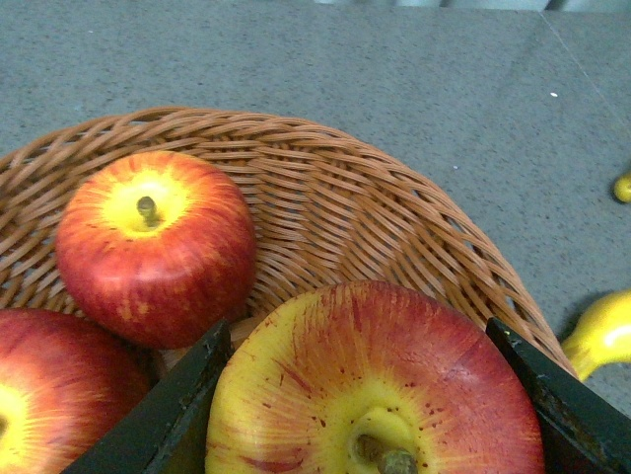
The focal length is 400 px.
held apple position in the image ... (375, 386)
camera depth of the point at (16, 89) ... 26.6 cm
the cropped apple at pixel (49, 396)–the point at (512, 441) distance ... 10.9 cm
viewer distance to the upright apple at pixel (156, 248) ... 12.4 cm
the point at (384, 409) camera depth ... 7.1 cm
